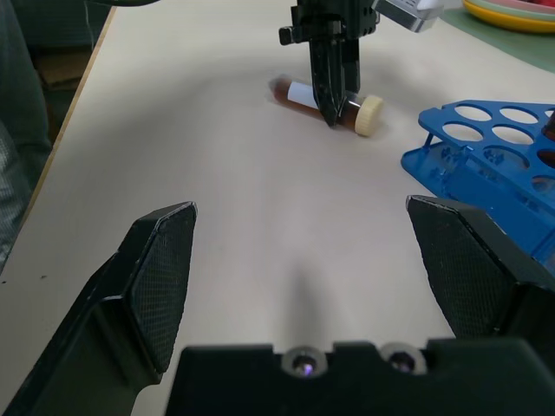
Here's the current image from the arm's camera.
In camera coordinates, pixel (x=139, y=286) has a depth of 0.064 meters.
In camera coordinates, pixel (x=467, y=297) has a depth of 0.073 meters.
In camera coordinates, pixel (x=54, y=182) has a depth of 0.237 meters.
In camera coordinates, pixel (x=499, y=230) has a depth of 0.071 meters.
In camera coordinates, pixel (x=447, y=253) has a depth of 0.081 meters.
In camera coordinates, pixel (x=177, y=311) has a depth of 0.084 meters.
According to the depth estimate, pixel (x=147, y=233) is 0.073 meters from the camera.
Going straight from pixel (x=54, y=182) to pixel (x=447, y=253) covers 0.252 meters.
